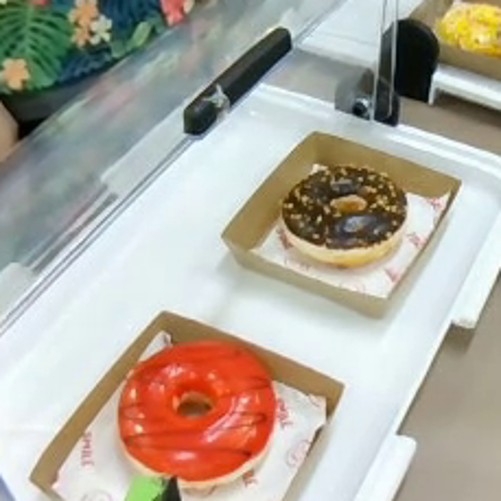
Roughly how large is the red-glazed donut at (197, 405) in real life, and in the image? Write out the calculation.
Physical span ≈ 9.1 cm
Edges: (119, 412), (274, 412)
Span in the image = 274 - 119 = 155 px
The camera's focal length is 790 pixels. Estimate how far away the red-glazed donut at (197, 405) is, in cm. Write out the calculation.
Distance from the camera = focal length · physical span / span in the image = 790 · 9.1 / 155 = 46.4 cm
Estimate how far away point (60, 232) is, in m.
0.319
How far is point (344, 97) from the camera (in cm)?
66.3
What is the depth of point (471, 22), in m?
0.784
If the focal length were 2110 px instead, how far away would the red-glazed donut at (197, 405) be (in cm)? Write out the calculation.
Distance from the camera = focal length · physical span / span in the image = 2110 · 9.1 / 155 = 123.9 cm
